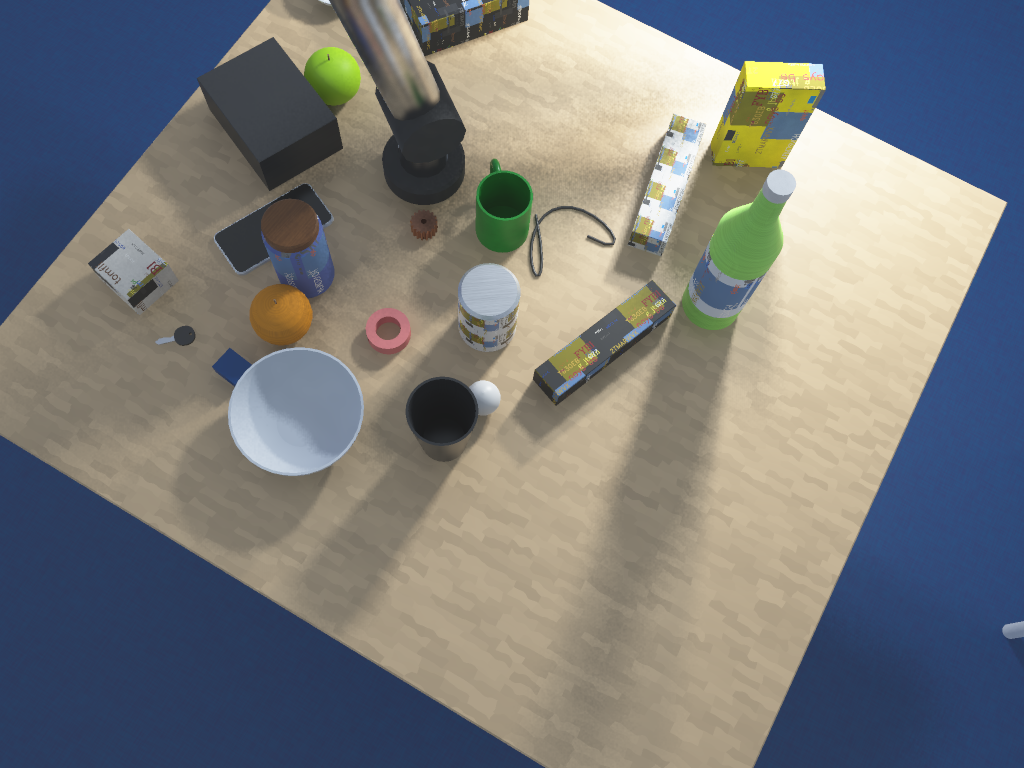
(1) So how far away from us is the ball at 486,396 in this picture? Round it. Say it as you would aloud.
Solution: One hundred seventeen centimetres
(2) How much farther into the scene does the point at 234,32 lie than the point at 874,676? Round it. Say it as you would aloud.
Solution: Forty-two centimetres
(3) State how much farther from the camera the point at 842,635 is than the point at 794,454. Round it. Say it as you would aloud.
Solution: Sixty-eight centimetres
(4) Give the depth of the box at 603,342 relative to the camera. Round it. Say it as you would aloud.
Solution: One hundred twenty-one centimetres
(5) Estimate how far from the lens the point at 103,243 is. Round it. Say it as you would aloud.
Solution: One hundred twenty-six centimetres
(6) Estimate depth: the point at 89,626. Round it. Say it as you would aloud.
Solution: One hundred eighty-three centimetres
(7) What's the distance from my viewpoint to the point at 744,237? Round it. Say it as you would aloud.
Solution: One hundred six centimetres
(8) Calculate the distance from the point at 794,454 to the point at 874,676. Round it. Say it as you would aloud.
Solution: Eighty-eight centimetres
